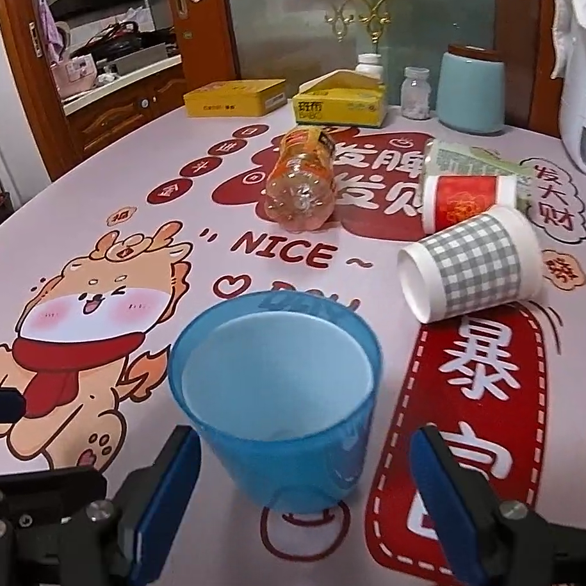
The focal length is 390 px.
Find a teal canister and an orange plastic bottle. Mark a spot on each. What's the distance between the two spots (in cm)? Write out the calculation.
Teal canister: at (472, 77), depth ≈ 44.2 cm
Orange plastic bottle: at (301, 187), depth ≈ 31.3 cm
Gap in the image plane ≈ 34.5 cm
Depth gap = 44.2 − 31.3 = 12.9 cm
Total distance = √(gap in the image plane² + depth gap²) = √(34.5² + 12.9²) = 36.8 cm
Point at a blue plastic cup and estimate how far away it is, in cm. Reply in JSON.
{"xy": [276, 374], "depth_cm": 13.1}
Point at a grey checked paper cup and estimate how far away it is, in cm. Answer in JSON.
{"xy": [483, 262], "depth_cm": 22.2}
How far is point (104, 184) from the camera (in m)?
0.488
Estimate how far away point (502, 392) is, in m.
0.220
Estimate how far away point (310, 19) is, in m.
0.581
